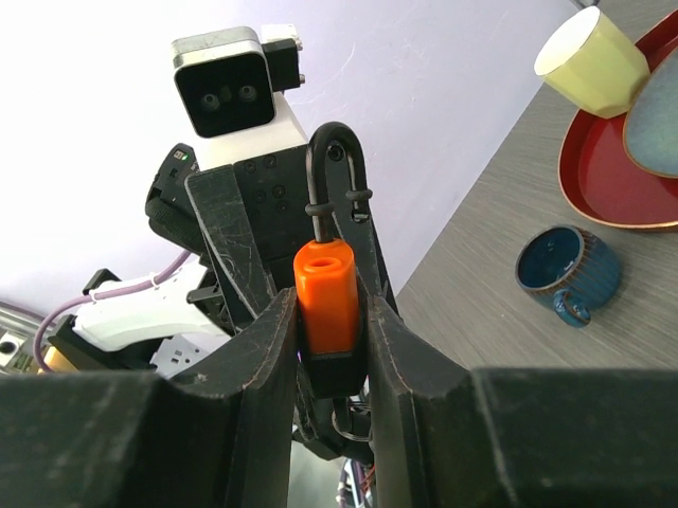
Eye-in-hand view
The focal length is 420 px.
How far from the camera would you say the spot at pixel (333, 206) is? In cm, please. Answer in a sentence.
Along the camera's viewing axis, the spot at pixel (333, 206) is 14.1 centimetres out.
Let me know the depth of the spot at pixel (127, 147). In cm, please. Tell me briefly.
The spot at pixel (127, 147) sits 70.3 centimetres from the camera.
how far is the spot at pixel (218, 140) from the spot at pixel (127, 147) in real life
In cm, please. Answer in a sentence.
The actual distance between the spot at pixel (127, 147) and the spot at pixel (218, 140) is close to 59.2 centimetres.
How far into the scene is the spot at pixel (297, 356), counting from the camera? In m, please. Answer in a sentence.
In camera coordinates, the spot at pixel (297, 356) has a depth of 0.121 metres.
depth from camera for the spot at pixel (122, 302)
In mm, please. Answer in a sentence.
Relative to the camera, the spot at pixel (122, 302) sits at a depth of 400 millimetres.
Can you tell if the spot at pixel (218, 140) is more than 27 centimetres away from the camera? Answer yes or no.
no
